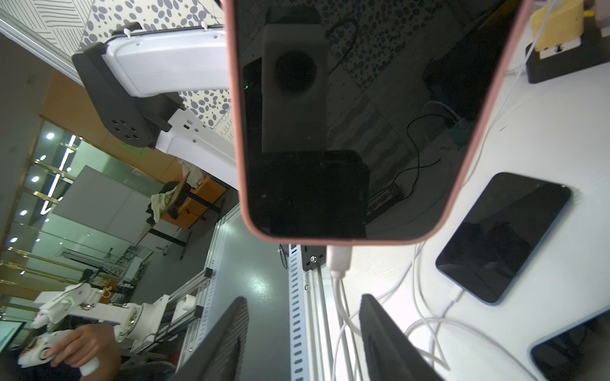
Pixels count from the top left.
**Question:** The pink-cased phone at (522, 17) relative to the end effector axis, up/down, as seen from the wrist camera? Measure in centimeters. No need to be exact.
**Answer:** Jog 10 cm up.

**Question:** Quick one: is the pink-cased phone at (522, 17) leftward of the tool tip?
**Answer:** Nope

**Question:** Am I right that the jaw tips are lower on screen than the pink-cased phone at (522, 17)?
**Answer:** Yep.

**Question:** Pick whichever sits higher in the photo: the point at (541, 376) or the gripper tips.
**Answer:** In the photo, the gripper tips appear higher than the point at (541, 376).

